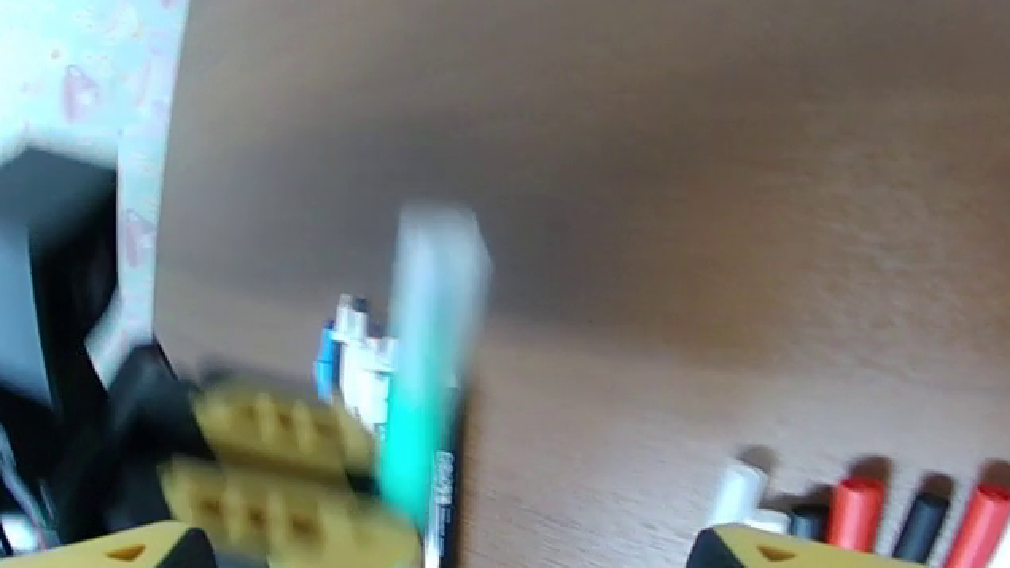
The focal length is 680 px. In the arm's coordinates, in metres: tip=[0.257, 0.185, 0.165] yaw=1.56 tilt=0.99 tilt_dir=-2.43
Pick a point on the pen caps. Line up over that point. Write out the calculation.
Pen caps: at (853, 511)
Where the gripper would land: (806, 429)
Offset right in the picture ≈ 0.022 m
Offset up in the picture ≈ -0.027 m
Picture right, in the arm's axes = (cos(yaw), sin(yaw)) = (cos(1.56), sin(1.56)) = (0.011, 1.000)
Picture up, in the arm's axes = (-sin(yaw), cos(yaw)) = (-1.000, 0.011)
Move = offset right × picture right + offset up × picture up = 0.022 × (0.011, 1.000) + (-0.027) × (-1.000, 0.011) = (0.027, 0.022) m
New position = tip + move = (0.257, 0.185) + (0.027, 0.022) = (0.284, 0.207) m
Distance to move = √(0.027² + 0.022²) = 0.035 m
Lined up before the move (within 0.02 m)? 0.035 ≥ 0.02, so no
